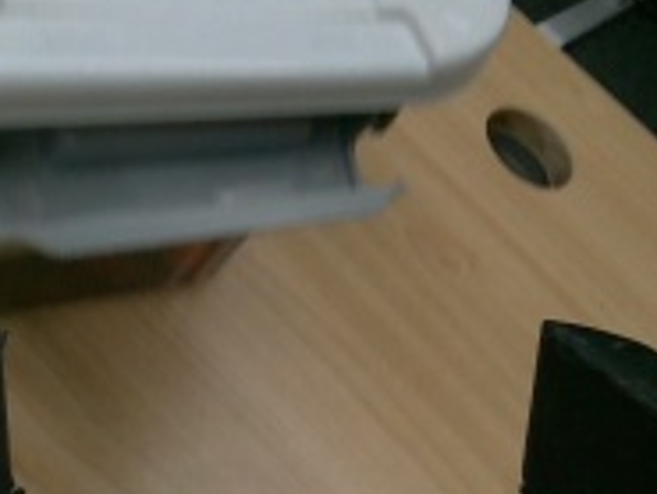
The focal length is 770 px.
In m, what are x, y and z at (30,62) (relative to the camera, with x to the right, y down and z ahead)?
(-0.047, -0.029, 0.119)

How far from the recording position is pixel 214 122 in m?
0.16

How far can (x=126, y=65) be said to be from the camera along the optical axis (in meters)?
0.13

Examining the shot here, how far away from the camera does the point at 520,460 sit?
0.29 meters

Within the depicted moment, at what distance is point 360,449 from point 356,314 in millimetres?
53

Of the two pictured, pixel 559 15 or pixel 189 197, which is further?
pixel 559 15

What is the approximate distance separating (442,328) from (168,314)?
11.1 centimetres

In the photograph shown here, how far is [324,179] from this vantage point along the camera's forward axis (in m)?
0.17

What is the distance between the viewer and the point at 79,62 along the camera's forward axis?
0.405 ft

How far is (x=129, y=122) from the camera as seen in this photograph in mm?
139

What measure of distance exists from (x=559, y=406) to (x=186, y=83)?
8.1 centimetres

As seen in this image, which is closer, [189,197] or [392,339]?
[189,197]

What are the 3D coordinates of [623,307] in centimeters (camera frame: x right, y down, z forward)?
(12.9, 2.8, 36.6)

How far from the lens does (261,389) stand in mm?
260

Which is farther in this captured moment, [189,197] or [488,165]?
[488,165]

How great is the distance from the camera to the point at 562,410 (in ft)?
0.31

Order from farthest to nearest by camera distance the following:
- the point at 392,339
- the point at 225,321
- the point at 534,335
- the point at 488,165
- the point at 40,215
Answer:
the point at 488,165 → the point at 534,335 → the point at 392,339 → the point at 225,321 → the point at 40,215

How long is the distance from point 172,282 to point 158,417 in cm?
4.9

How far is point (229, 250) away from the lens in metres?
0.26

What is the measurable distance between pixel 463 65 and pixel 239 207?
5.9cm

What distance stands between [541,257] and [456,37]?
201 millimetres

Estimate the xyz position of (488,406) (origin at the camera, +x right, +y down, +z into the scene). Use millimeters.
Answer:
(59, 61, 300)

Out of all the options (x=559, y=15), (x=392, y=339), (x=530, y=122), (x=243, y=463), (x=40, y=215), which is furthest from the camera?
(x=559, y=15)
